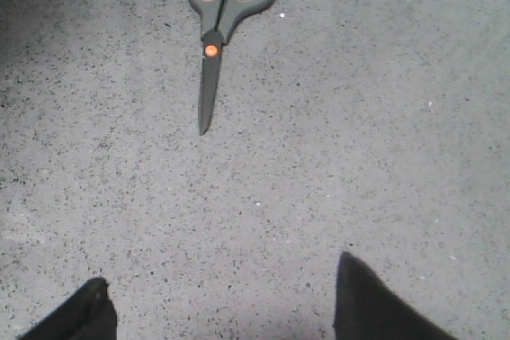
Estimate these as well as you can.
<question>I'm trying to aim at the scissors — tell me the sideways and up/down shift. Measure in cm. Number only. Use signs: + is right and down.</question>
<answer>[-0.4, -7.7]</answer>
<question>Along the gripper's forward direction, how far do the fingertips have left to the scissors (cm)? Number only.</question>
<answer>32.7</answer>
